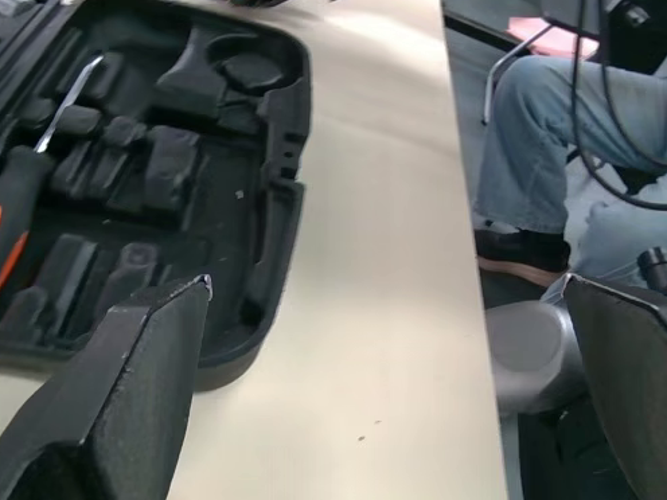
Query: Under 0.3 meters from the camera, the surface at (x=276, y=293)?
Result: Yes
Query: How far away from the viewer does the surface at (x=90, y=495) sit? In m, please.
Result: Around 0.061 meters
Query: Farther one, the surface at (x=108, y=168) or the surface at (x=140, y=11)?
Result: The surface at (x=140, y=11)
Query: Tell me the distance from the camera to the surface at (x=153, y=24). In m, please.
Result: Around 0.324 meters
